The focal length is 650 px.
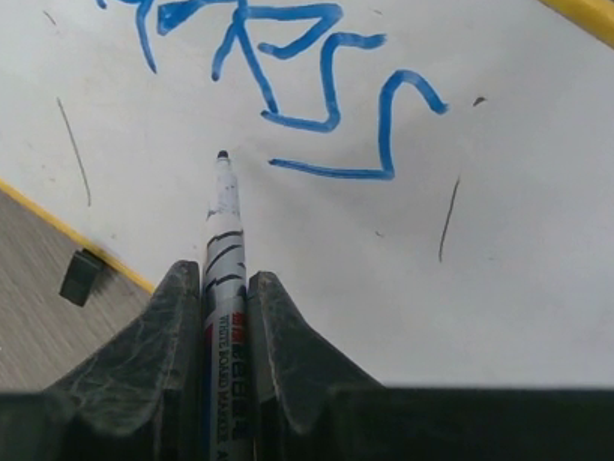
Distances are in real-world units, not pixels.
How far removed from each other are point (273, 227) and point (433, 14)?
0.098m

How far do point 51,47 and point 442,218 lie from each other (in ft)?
0.449

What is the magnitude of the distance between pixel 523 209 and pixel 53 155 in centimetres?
17.6

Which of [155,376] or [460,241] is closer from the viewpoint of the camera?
[155,376]

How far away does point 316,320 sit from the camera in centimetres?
25.1

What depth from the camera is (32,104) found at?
0.232m

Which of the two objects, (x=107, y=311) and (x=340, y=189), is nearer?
(x=340, y=189)

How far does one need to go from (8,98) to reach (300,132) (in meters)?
0.124

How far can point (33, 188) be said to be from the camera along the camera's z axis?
27.2 centimetres

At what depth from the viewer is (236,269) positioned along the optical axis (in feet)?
0.461

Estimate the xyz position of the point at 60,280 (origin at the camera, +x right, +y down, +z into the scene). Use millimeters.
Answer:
(-120, 24, 307)

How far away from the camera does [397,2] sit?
0.149 m

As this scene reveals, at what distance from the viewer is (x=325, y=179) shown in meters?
0.197

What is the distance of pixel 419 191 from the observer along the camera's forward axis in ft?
0.609

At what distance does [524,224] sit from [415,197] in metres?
0.030

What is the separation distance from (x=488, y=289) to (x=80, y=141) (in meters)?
0.152

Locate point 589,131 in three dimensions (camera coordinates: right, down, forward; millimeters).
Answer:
(64, -23, 153)

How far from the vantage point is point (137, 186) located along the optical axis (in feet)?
0.791

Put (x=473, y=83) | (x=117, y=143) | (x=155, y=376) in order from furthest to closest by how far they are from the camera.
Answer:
1. (x=117, y=143)
2. (x=473, y=83)
3. (x=155, y=376)

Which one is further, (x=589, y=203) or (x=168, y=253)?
(x=168, y=253)

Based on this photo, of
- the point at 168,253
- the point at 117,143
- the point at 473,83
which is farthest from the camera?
the point at 168,253

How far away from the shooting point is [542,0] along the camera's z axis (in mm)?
136

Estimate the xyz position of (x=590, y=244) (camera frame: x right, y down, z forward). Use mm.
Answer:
(72, 3, 174)
